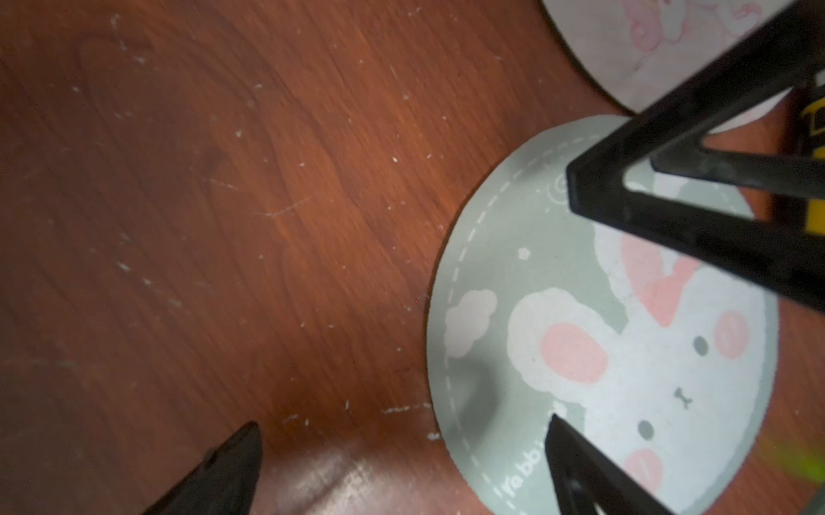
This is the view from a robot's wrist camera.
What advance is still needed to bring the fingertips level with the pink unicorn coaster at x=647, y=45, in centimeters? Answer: 9.8
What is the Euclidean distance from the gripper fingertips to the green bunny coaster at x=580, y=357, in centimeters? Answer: 8.1
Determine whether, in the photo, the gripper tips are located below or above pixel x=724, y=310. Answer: below
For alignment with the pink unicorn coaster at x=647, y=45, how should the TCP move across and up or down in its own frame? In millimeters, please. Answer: right: 110, up: 112
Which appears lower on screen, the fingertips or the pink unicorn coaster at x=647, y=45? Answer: the fingertips
